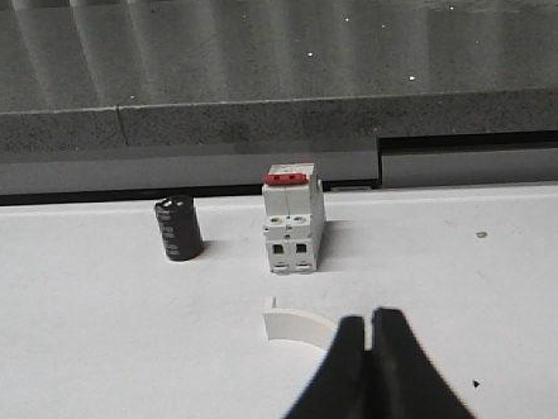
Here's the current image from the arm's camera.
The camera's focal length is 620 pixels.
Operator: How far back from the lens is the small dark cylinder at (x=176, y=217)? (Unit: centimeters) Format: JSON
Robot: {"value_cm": 48.1}
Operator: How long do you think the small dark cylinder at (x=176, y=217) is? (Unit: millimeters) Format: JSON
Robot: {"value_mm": 53}
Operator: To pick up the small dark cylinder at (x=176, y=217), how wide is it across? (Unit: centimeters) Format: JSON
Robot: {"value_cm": 2.8}
